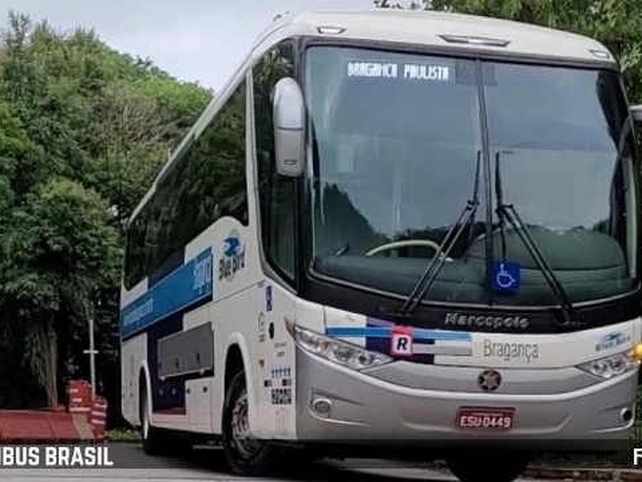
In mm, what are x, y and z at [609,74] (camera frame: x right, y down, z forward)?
(2402, -1388, 9747)

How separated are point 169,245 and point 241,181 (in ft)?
15.5

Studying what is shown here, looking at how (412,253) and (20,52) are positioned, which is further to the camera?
(20,52)

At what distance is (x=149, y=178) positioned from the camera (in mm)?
39183

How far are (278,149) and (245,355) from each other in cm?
246

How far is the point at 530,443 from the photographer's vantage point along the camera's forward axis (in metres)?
8.92

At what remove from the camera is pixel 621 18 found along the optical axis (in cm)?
1573

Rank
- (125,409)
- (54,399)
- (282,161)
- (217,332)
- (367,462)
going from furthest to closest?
(54,399) → (125,409) → (367,462) → (217,332) → (282,161)

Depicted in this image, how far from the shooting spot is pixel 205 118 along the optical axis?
13153mm

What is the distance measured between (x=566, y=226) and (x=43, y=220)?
2757 cm

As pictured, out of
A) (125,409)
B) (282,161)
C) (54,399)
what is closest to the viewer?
(282,161)

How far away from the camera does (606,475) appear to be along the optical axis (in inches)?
525

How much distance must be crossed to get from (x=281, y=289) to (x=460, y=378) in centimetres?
160

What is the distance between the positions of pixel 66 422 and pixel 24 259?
8.53 metres

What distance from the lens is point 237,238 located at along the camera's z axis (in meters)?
10.8

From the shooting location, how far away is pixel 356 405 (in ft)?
28.3

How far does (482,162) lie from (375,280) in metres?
1.27

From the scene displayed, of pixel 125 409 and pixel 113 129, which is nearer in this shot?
pixel 125 409

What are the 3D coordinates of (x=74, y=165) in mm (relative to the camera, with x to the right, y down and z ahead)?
(-7863, -2408, 37527)

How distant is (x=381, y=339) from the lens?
8612mm

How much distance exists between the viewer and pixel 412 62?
30.7 ft

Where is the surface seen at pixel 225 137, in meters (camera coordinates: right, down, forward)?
(-0.95, -1.03, 11.66)

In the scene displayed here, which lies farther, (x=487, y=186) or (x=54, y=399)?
(x=54, y=399)
